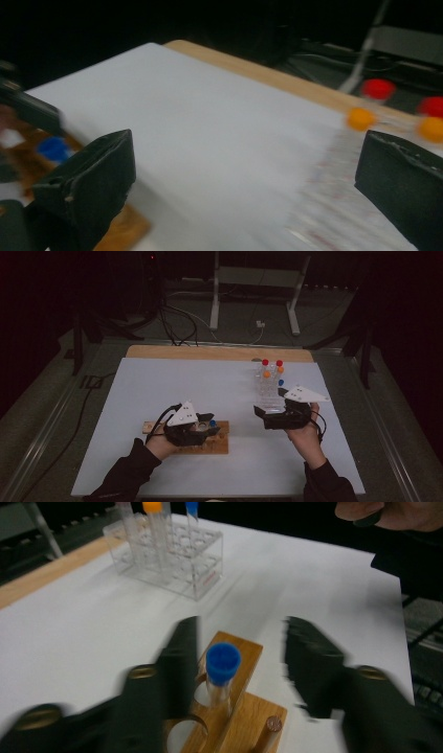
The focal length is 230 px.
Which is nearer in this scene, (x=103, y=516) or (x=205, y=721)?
(x=205, y=721)

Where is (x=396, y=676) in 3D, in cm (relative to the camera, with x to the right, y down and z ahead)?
(18.7, 5.2, 24.1)

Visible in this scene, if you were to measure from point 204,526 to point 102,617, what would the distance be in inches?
12.68

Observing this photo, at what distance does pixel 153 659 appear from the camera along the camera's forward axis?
0.255m

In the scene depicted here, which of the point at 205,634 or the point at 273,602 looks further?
the point at 273,602

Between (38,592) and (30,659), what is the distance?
13.7cm

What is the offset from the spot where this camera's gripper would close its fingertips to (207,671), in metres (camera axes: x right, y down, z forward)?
(-0.016, 0.013, -0.009)

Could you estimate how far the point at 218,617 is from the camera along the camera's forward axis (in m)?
0.304

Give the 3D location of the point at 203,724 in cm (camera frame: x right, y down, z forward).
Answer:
(-1.0, 5.2, 12.3)

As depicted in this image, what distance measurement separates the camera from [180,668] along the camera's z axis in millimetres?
75

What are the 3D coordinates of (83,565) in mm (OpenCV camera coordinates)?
(-268, -121, 435)

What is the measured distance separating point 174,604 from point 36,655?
17.1 cm

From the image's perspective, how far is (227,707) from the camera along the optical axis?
12.6cm

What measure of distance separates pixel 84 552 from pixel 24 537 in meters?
1.909

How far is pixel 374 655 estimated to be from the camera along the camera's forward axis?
26.1 cm

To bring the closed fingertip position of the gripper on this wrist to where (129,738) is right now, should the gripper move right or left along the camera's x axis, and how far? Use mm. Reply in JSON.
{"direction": "left", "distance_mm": 29}

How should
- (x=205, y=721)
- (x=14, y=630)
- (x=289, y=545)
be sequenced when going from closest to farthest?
(x=205, y=721), (x=14, y=630), (x=289, y=545)

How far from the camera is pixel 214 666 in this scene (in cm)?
9.3

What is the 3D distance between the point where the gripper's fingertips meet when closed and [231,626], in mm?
179

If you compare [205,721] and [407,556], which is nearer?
[205,721]

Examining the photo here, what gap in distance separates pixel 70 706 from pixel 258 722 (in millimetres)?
177

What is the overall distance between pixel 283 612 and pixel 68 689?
268 millimetres

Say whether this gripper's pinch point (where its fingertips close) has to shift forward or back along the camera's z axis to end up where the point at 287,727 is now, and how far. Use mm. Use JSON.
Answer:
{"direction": "forward", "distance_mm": 90}

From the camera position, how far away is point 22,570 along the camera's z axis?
5.032ft

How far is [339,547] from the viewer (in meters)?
0.448

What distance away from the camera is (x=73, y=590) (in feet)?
1.131

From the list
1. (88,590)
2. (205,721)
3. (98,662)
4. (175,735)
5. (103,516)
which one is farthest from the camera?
(103,516)
